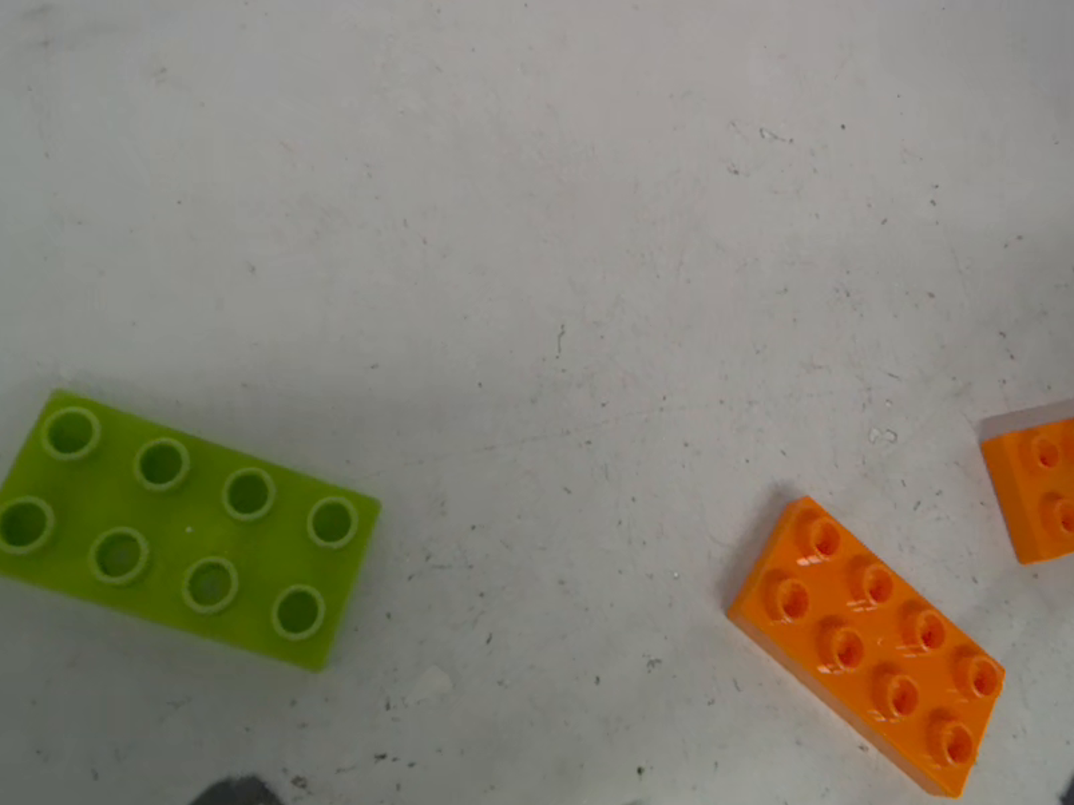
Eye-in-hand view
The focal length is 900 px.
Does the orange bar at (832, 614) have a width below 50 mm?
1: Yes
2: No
1
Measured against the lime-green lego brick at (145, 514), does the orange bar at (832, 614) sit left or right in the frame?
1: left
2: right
2
